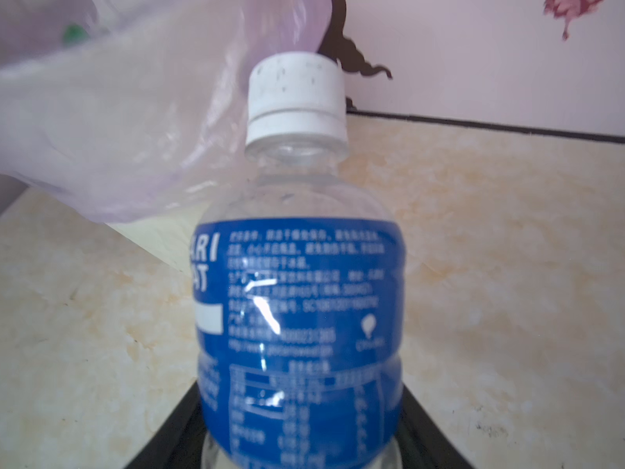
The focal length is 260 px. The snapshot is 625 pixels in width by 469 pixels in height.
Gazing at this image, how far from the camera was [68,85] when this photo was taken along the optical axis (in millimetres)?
97

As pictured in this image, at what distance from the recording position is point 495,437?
26.8 cm

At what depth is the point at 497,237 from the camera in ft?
1.191

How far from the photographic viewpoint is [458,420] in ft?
0.905

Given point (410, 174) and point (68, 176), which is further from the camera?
point (410, 174)

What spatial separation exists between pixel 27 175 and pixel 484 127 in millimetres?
579

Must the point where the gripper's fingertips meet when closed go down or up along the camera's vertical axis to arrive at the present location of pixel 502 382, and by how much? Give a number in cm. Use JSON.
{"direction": "down", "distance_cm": 9.5}

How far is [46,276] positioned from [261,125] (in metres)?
0.542

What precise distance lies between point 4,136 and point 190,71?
0.090 metres

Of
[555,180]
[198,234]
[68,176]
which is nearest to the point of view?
[198,234]

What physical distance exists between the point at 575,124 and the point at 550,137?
0.212 ft

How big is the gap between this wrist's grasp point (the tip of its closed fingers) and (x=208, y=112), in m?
0.115

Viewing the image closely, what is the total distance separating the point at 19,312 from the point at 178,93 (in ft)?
1.620

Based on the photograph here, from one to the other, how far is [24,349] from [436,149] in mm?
677

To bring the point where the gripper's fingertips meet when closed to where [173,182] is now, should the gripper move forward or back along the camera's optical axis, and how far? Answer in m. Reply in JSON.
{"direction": "forward", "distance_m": 0.042}

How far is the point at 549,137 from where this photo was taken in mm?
437

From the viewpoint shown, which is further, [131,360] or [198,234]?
[131,360]

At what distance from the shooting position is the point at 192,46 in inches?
4.25

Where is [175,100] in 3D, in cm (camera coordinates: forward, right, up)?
(11.6, -6.4, 5.8)

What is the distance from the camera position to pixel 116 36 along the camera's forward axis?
0.311ft

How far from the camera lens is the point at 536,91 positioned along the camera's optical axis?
438 millimetres

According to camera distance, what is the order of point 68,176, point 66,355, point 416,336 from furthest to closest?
point 66,355
point 416,336
point 68,176

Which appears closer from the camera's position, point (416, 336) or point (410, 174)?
point (416, 336)

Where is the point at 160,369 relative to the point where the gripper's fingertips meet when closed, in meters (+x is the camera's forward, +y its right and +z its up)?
(0.225, -0.182, -0.109)

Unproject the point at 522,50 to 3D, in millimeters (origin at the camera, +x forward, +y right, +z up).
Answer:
(406, 316, 260)

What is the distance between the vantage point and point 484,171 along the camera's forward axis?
1.364 ft

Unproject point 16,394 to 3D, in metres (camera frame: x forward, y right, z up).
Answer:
(0.321, -0.379, -0.193)
